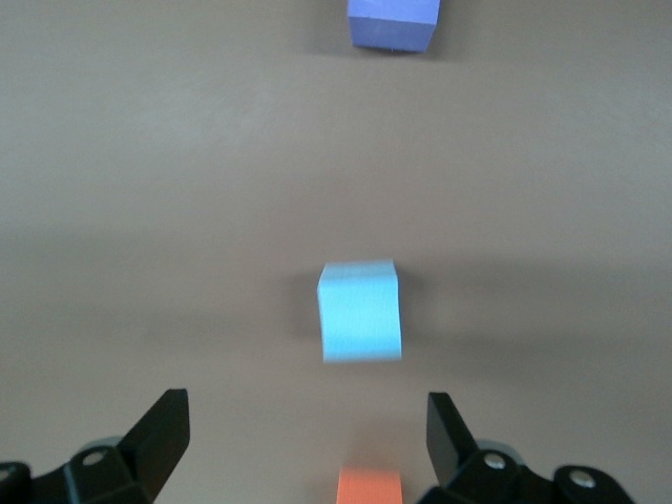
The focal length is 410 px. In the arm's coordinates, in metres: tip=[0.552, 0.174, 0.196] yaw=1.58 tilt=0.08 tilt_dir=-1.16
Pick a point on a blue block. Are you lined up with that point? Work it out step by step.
Blue block: at (359, 311)
Spot straight below the gripper: (336, 306)
Offset right in the picture ~ 0.017 m
Offset up in the picture ~ -0.004 m
Picture right, in the arm's axes = (cos(yaw), sin(yaw)) = (cos(1.58), sin(1.58)) = (-0.009, 1.000)
Picture up, in the arm's axes = (-sin(yaw), cos(yaw)) = (-1.000, -0.009)
Move = offset right * picture right + offset up * picture up = 0.017 * (-0.009, 1.000) + (-0.004) * (-1.000, -0.009) = (0.004, 0.017) m
Target = tip + move = (0.552, 0.174) + (0.004, 0.017) = (0.556, 0.191) m
Distance to move = sqrt(0.004**2 + 0.017**2) = 0.017 m
Lined up (within 0.02 m)? 0.017 < 0.02, so yes
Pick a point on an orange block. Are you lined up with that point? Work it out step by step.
Orange block: at (370, 487)
Spot straight below the gripper: (336, 306)
Offset right in the picture ~ 0.025 m
Offset up in the picture ~ -0.191 m
Picture right, in the arm's axes = (cos(yaw), sin(yaw)) = (cos(1.58), sin(1.58)) = (-0.009, 1.000)
Picture up, in the arm's axes = (-sin(yaw), cos(yaw)) = (-1.000, -0.009)
Move = offset right * picture right + offset up * picture up = 0.025 * (-0.009, 1.000) + (-0.191) * (-1.000, -0.009) = (0.191, 0.027) m
Target = tip + move = (0.552, 0.174) + (0.191, 0.027) = (0.743, 0.201) m
Distance to move = sqrt(0.191**2 + 0.027**2) = 0.193 m
Lined up (within 0.02 m)? 0.193 >= 0.02, so no
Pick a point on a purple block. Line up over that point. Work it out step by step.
Purple block: at (392, 23)
Spot straight below the gripper: (336, 306)
Offset right in the picture ~ 0.039 m
Offset up in the picture ~ 0.196 m
Picture right, in the arm's axes = (cos(yaw), sin(yaw)) = (cos(1.58), sin(1.58)) = (-0.009, 1.000)
Picture up, in the arm's axes = (-sin(yaw), cos(yaw)) = (-1.000, -0.009)
Move = offset right * picture right + offset up * picture up = 0.039 * (-0.009, 1.000) + 0.196 * (-1.000, -0.009) = (-0.196, 0.037) m
Target = tip + move = (0.552, 0.174) + (-0.196, 0.037) = (0.356, 0.211) m
Distance to move = sqrt((-0.196)**2 + 0.037**2) = 0.199 m
Already lined up (within 0.02 m)? 0.199 >= 0.02, so no
